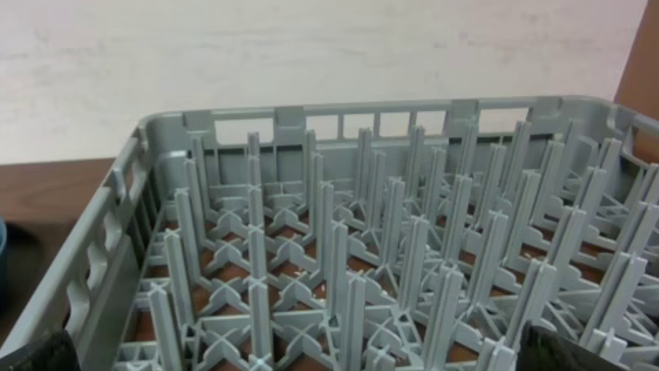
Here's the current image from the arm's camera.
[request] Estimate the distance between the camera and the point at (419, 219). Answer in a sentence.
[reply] The estimated depth of the point at (419, 219) from the camera is 308 mm.
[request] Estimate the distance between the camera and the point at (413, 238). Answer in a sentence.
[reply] The estimated depth of the point at (413, 238) from the camera is 310 mm.
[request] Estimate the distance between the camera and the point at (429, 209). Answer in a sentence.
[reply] The estimated depth of the point at (429, 209) from the camera is 426 mm.
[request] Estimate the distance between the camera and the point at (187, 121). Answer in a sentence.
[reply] The estimated depth of the point at (187, 121) from the camera is 442 mm.
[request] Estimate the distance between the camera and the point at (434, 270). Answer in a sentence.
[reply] The estimated depth of the point at (434, 270) from the camera is 367 mm.
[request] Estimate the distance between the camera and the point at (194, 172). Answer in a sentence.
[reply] The estimated depth of the point at (194, 172) from the camera is 406 mm.
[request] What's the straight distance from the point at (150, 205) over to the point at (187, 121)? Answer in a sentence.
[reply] distance from the point at (150, 205) to the point at (187, 121) is roughly 95 mm
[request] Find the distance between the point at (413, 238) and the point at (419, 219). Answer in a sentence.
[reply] The point at (413, 238) and the point at (419, 219) are 14 mm apart.
